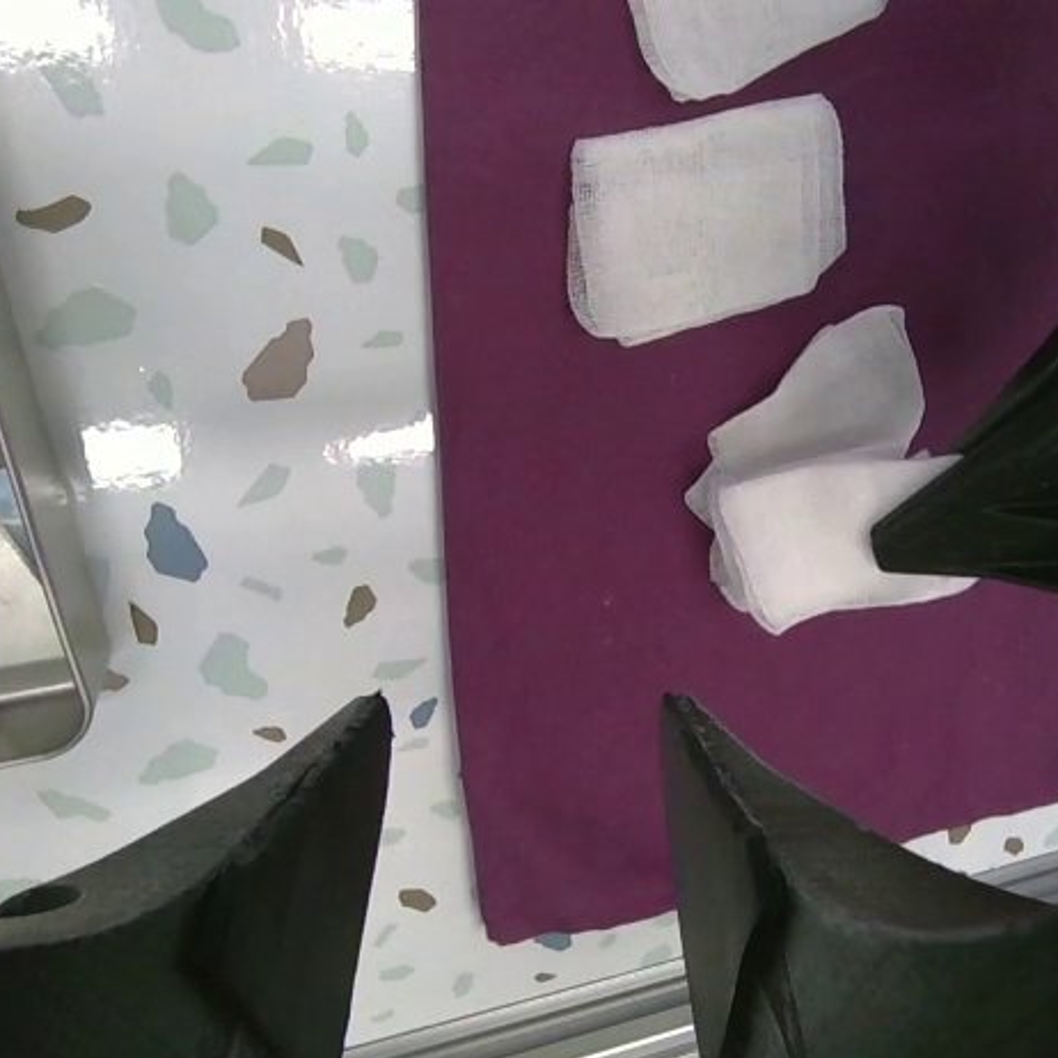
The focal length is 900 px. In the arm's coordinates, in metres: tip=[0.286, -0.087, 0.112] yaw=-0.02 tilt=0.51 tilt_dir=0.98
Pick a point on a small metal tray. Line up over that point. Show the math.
Small metal tray: at (35, 727)
Where the gripper would land: (428, 502)
Gap right in the picture ≈ -0.100 m
Gap up in the picture ≈ -0.042 m
Picture right, in the arm's axes = (cos(yaw), sin(yaw)) = (cos(-0.02), sin(-0.02)) = (1.000, -0.020)
Picture up, in the arm's axes = (-sin(yaw), cos(yaw)) = (0.020, 1.000)
Move = gap right × picture right + gap up × picture up = -0.100 × (1.000, -0.020) + (-0.042) × (0.020, 1.000) = (-0.101, -0.040) m
New position = tip + move = (0.286, -0.087) + (-0.101, -0.040) = (0.185, -0.127) m
Distance to move = √((-0.101)² + (-0.040)²) = 0.109 m
Already lined up (within 0.02 m)? 0.109 ≥ 0.02, so no
